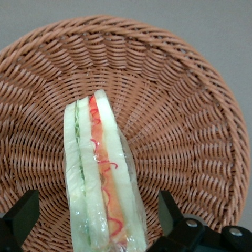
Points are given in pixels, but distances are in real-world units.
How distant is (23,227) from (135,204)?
74 millimetres

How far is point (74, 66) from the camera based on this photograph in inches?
8.69

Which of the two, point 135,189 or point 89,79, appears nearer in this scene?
point 135,189

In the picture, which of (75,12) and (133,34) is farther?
(75,12)

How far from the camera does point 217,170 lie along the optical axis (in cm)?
21.9

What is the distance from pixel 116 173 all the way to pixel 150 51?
0.391ft

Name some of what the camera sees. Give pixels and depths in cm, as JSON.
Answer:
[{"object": "sandwich", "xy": [101, 178], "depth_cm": 15.1}]

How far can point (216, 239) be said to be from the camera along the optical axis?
0.331 ft

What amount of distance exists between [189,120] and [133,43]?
10.6 centimetres

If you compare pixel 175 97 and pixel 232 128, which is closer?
pixel 232 128

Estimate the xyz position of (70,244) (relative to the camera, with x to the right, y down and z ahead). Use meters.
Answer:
(-0.066, 0.142, 0.237)

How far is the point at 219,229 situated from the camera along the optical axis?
0.208 metres

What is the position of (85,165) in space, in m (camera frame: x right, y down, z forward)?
(-0.032, 0.031, 0.159)

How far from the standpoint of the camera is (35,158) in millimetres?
230

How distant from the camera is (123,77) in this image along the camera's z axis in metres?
0.227

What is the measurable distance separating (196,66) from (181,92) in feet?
0.120

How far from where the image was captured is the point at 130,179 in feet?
0.502

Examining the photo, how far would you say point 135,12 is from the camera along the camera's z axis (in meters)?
0.237
